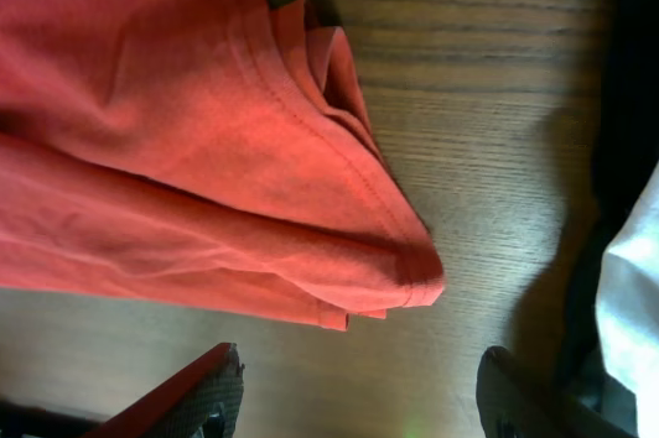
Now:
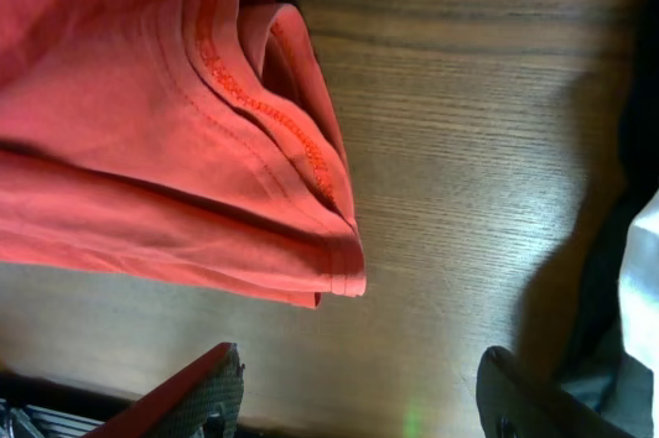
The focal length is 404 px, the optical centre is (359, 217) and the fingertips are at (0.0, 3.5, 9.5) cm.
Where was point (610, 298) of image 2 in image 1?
[590, 321]
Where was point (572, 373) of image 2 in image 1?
[563, 389]
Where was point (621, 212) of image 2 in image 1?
[597, 237]
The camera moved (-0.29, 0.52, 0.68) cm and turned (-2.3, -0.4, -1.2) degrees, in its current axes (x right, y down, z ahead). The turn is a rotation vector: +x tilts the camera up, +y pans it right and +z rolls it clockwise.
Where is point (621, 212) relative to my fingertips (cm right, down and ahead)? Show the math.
Same point in image 1: (597, 237)
Lens distortion: small
Corrected for the turn = (597, 237) rotated by (2.3, 0.4, 1.2) degrees = (600, 226)
Shift in x = 600 - 621 = -21 px
Pixels from centre = 600 - 359 = 241 px
Depth = (focal length · move right - pixels from centre · move ahead) / shift = (404 · (-0.29) - 241 · 0.68) / (-21) = (-117.16 - 163.88) / (-21) = -281.04 / (-21) = 13.4 cm
Right of the camera = (x - centre x) · depth / focal length = (621 - 359) · 13.4 / 404 = 8.7 cm
Down from the camera = (y - centre y) · depth / focal length = (212 - 217) · 13.4 / 404 = -0.2 cm
Offset = (right, down, depth) - fingertips = (8.7, -0.2, 13.4) - (0.0, 3.5, 9.5) = (8.7, -3.7, 3.9) cm
Would the fingertips close on that exact spot? no
